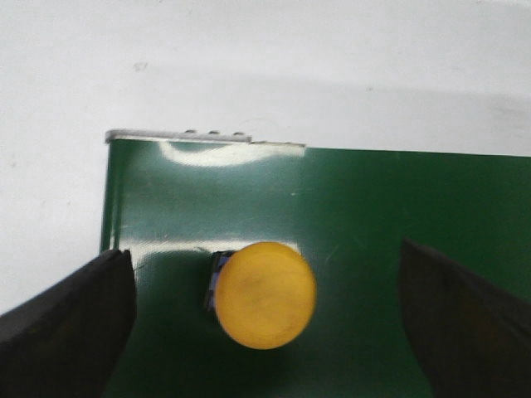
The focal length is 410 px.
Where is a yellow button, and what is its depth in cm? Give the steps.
Pixel: (266, 290)
Edges: (265, 242), (265, 348)
Size in pixels = 348 - 242 = 106 px
Real size ≈ 3.9 cm
Distance = focal length · real size / size in pixels = 410 · 3.9 / 106 = 15.1 cm
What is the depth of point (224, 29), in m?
0.320
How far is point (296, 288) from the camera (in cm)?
15.7
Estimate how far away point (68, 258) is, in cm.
27.1
